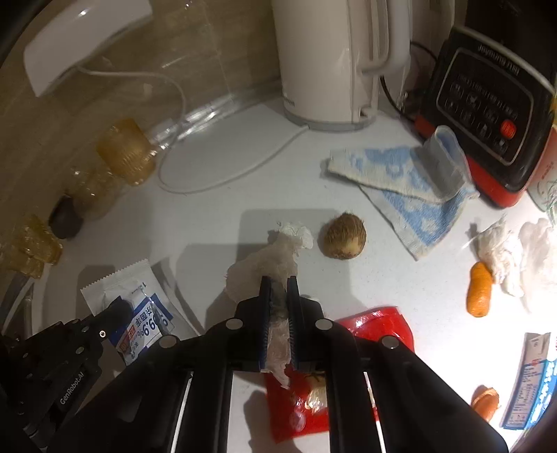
| red wrapper in frame | True |
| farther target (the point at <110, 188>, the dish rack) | No dish rack in view |
